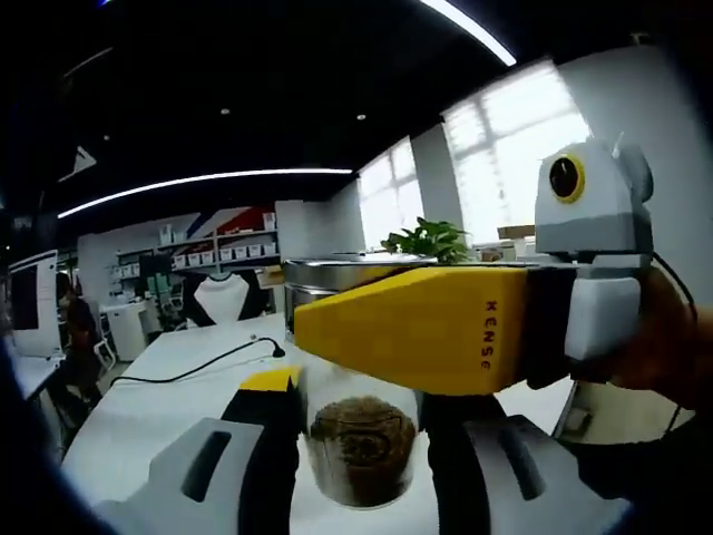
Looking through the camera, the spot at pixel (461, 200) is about 244.3 cm away.
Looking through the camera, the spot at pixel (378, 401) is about 7.0 cm away.
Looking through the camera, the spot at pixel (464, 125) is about 218.2 cm away.
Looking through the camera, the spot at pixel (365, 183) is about 421.0 cm away.
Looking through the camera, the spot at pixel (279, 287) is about 271.6 cm away.
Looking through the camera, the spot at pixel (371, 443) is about 6.9 cm away.
